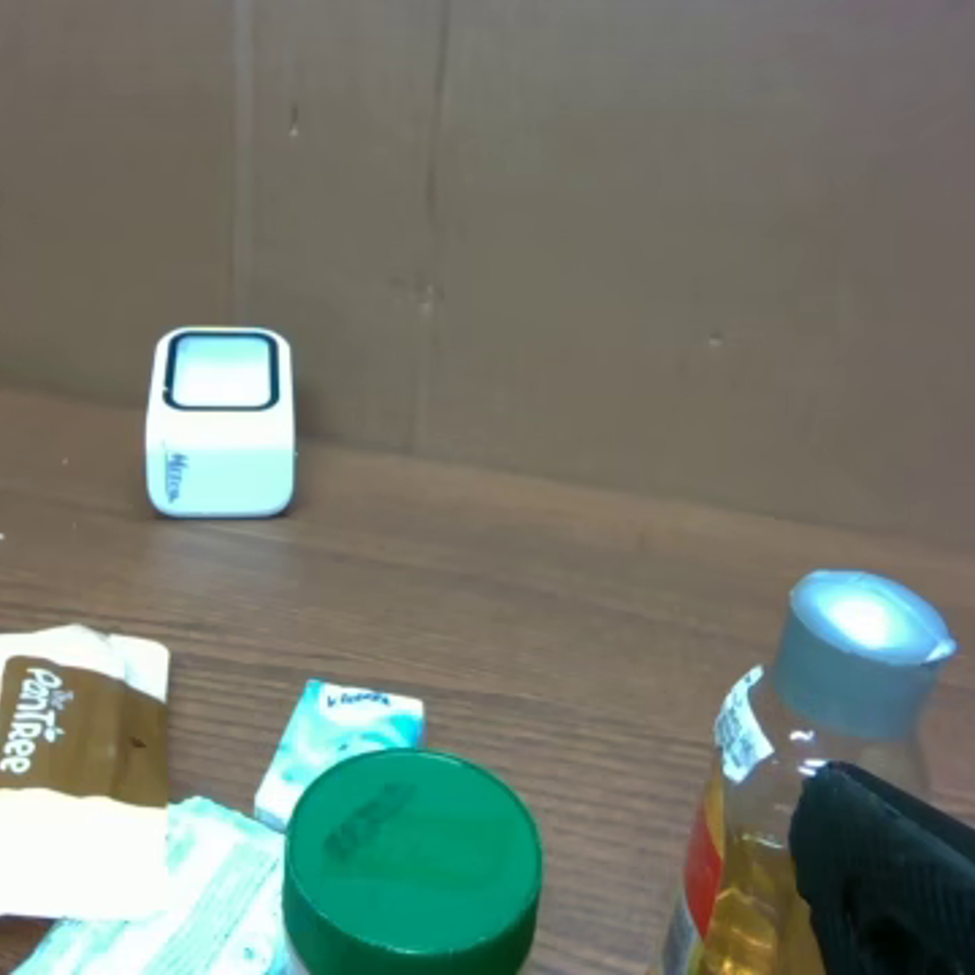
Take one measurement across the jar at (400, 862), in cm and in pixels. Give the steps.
Physical size ~ 6.2 cm
Opposite edges: (285, 862), (540, 862)
Size in pixels = 540 - 285 = 255 px
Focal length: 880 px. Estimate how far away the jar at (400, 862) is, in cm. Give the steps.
Distance from the camera = focal length * physical size / size in pixels = 880 * 6.2 / 255 = 21.4 cm
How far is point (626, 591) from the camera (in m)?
0.491
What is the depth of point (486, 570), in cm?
50.5
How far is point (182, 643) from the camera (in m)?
0.427
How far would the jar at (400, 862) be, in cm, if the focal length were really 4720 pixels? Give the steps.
Distance from the camera = focal length * physical size / size in pixels = 4720 * 6.2 / 255 = 114.8 cm
